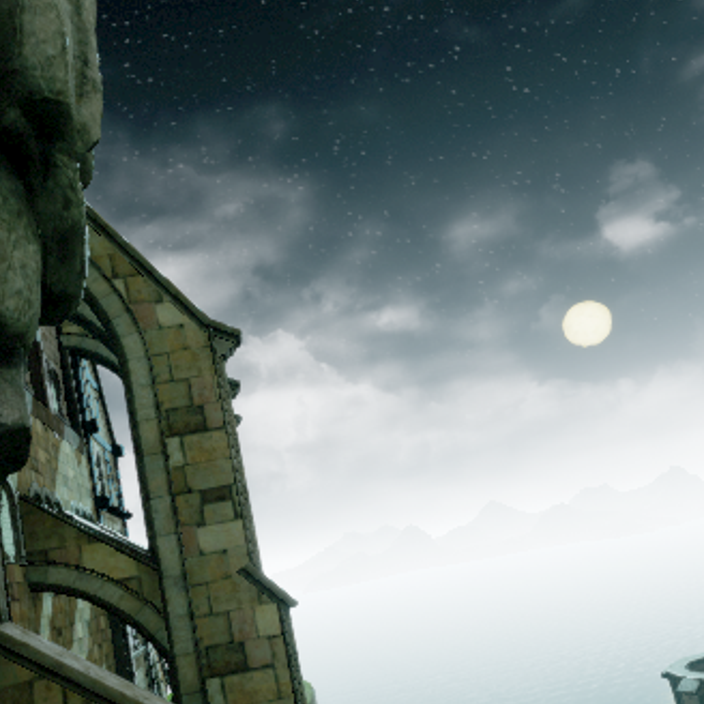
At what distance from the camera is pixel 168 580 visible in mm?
13988

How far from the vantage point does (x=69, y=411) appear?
75.8 ft

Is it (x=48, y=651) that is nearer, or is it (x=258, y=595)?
(x=48, y=651)

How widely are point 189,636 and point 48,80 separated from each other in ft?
35.0

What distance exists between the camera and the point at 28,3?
927 centimetres

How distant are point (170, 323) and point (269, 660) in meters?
7.97

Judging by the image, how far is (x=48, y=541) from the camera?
1393 centimetres

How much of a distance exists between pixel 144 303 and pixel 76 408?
933cm

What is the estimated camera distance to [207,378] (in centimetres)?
1566

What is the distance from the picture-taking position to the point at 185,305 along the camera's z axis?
632 inches

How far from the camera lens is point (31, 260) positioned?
9227 mm

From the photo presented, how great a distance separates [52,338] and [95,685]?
1634 centimetres

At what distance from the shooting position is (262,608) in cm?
1421

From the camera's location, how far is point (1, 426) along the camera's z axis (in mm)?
8417

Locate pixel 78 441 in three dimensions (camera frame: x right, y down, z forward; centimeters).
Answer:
(-928, 301, 2180)

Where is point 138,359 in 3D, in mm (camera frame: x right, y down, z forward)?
(-5019, 219, 15461)

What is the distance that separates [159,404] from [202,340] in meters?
1.84

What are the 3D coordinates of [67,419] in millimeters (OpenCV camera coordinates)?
(-10104, 2404, 22903)

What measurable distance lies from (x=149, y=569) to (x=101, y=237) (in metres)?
7.99
